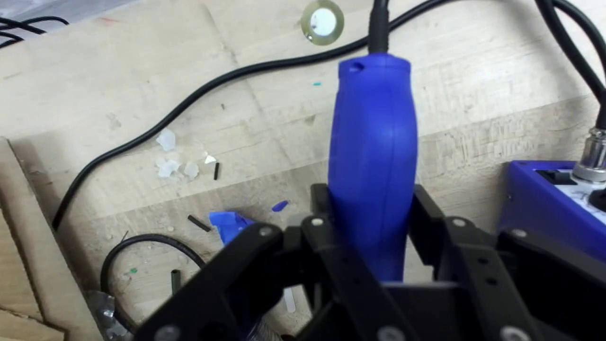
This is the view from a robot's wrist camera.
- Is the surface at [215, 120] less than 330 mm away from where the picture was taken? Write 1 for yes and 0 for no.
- 1
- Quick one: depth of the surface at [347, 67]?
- 152 mm
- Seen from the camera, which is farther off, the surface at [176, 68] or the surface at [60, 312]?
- the surface at [60, 312]
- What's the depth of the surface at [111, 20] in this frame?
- 224 mm
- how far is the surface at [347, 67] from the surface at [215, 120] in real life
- 127 mm
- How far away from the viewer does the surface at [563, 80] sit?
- 228 mm
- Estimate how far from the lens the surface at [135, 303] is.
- 325 mm
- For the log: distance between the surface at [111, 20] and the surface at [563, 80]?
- 296 mm
